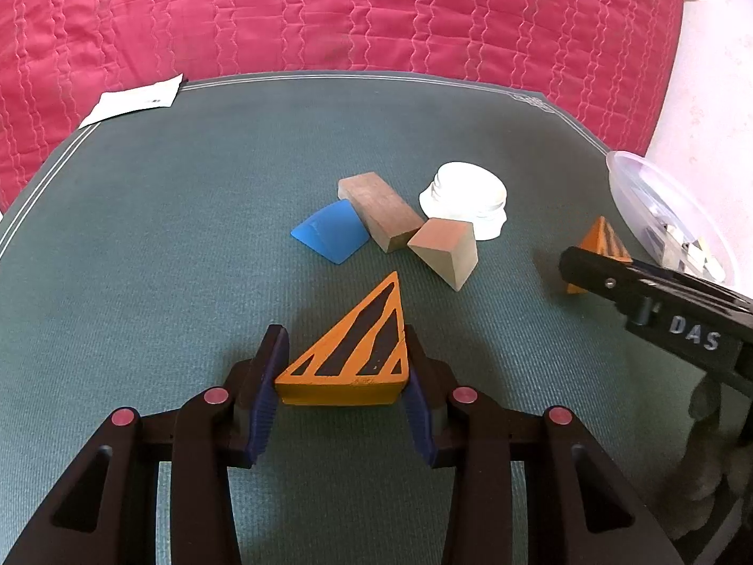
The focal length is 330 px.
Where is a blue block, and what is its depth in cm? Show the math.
Pixel: (334, 232)
Endpoints: (315, 212), (349, 256)
Span in the image = sqrt((349 - 315)^2 + (256 - 212)^2) = 56 px
Physical span ≈ 3.0 cm
Depth = focal length * physical span / span in the image = 330 * 3.0 / 56 = 17.7 cm
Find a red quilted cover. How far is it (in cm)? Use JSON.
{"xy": [558, 9], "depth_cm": 38.1}
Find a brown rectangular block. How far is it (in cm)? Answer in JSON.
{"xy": [390, 220], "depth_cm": 18.6}
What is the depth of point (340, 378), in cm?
9.0
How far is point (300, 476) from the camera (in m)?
0.102
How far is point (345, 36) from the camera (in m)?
0.418
